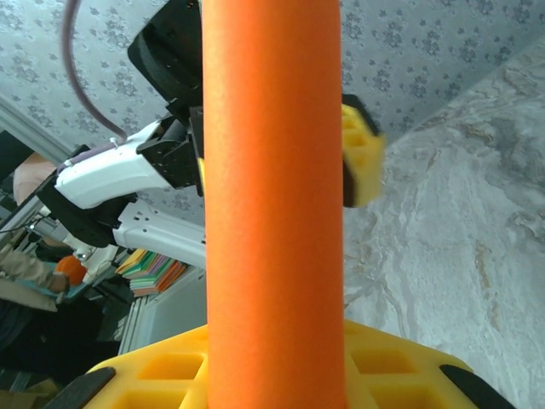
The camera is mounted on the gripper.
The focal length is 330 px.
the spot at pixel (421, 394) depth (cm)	5.8
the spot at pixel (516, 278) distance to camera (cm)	38.7
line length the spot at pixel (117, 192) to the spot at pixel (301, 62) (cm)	39.8
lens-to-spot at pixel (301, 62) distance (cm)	4.4
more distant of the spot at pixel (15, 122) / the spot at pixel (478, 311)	spot at pixel (15, 122)
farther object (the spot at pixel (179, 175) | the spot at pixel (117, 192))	spot at pixel (117, 192)
